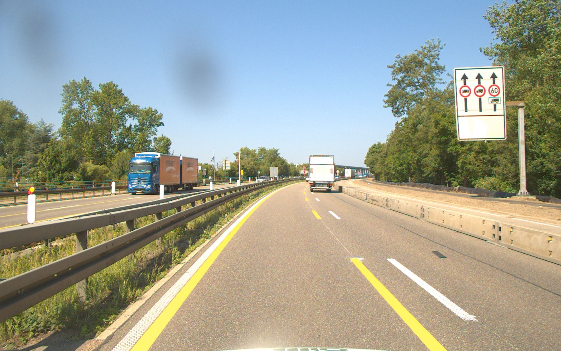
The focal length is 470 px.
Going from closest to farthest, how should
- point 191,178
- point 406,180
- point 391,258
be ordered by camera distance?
point 391,258 < point 191,178 < point 406,180

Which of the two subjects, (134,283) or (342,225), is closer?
(134,283)

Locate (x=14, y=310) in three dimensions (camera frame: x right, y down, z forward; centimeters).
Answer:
(-217, 105, 380)

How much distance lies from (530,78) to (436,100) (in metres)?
21.0

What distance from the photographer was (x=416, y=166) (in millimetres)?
55026

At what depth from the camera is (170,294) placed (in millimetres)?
6160

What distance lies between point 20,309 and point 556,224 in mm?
16860

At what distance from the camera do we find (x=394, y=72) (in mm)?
54001

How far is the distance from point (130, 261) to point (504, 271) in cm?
621

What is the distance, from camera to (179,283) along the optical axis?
6.76 meters

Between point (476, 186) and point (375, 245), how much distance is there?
34.3 m

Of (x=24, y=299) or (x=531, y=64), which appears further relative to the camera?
(x=531, y=64)

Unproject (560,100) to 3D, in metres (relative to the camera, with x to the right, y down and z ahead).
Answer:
(16.52, -4.11, 28.27)

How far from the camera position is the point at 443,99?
50839 mm

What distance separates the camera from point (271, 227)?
47.7 ft

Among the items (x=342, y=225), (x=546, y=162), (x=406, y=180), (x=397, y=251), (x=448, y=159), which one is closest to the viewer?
(x=397, y=251)

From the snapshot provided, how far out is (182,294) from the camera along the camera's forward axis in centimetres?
617

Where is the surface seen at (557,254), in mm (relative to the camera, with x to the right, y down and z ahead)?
(4990, 1434, 8638)

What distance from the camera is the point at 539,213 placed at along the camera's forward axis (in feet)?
61.8

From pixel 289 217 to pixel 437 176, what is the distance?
118 ft

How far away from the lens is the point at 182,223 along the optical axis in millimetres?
10567

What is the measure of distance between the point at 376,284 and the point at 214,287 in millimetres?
2333

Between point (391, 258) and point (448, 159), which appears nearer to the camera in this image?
point (391, 258)
